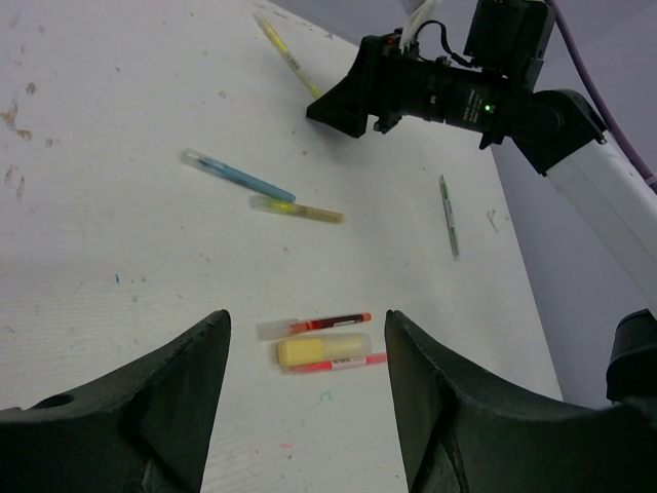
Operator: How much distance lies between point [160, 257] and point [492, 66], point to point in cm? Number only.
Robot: 33.7
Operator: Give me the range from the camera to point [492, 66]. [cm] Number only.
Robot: 36.6
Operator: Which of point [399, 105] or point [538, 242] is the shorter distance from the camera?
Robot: point [399, 105]
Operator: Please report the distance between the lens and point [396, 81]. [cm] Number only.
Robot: 40.3
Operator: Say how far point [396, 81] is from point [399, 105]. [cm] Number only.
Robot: 2.4
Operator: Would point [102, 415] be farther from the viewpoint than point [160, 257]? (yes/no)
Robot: no
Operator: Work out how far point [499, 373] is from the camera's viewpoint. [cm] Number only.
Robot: 61.0
